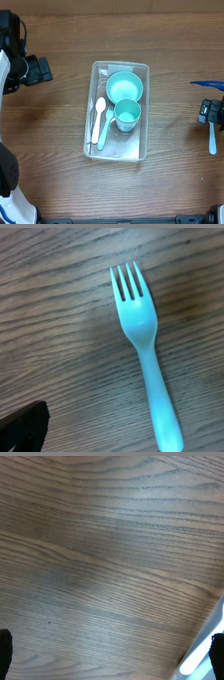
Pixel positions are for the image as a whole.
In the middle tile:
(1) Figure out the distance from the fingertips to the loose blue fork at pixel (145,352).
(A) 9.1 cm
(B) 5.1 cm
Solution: (B)
